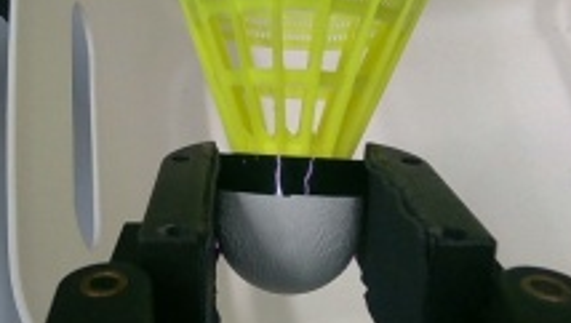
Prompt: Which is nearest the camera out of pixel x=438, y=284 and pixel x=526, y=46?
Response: pixel x=438, y=284

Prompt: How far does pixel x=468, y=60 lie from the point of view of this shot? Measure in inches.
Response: 11.8 inches

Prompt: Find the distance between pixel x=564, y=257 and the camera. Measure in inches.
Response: 10.5 inches

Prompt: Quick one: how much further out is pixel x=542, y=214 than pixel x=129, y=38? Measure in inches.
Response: 1.6 inches

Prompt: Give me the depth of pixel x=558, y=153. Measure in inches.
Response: 11.2 inches

